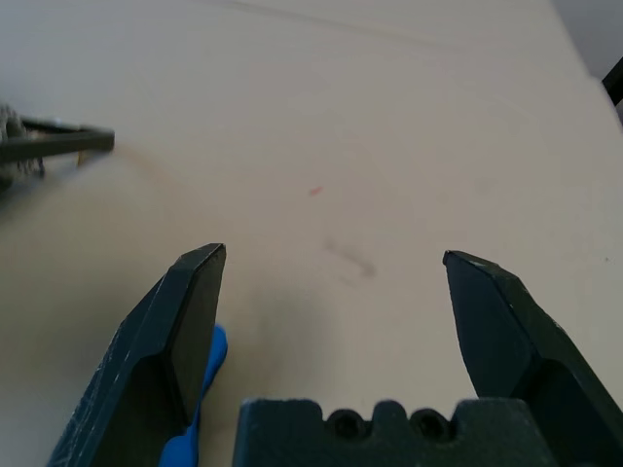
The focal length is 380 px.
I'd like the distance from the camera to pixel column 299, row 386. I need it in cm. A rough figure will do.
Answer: Pixel column 299, row 386 is at a depth of 18 cm.
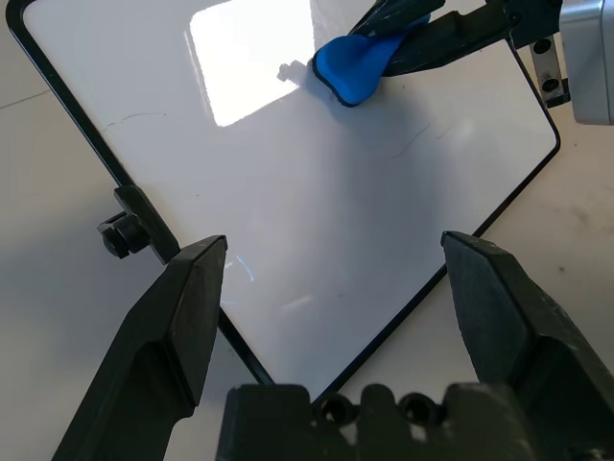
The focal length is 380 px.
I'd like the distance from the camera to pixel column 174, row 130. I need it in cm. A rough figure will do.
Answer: Pixel column 174, row 130 is at a depth of 11 cm.
